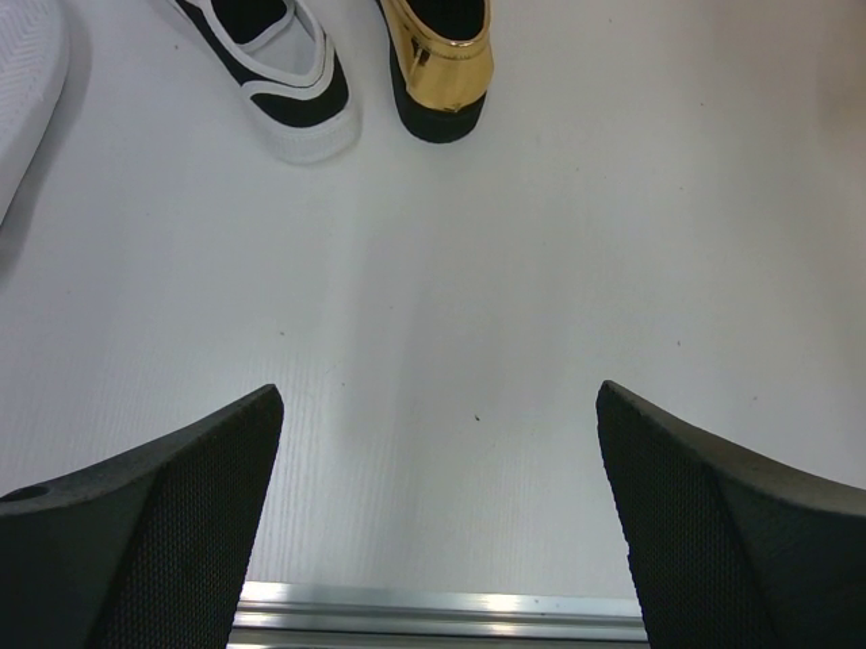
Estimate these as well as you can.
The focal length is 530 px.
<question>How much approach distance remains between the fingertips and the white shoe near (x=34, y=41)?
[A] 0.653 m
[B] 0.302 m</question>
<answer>[B] 0.302 m</answer>
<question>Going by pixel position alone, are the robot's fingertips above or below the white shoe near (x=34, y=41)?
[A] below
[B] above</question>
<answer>[A] below</answer>
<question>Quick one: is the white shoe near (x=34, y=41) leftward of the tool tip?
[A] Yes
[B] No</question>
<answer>[A] Yes</answer>
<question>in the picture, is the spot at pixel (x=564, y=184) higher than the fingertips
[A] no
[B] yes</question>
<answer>[B] yes</answer>
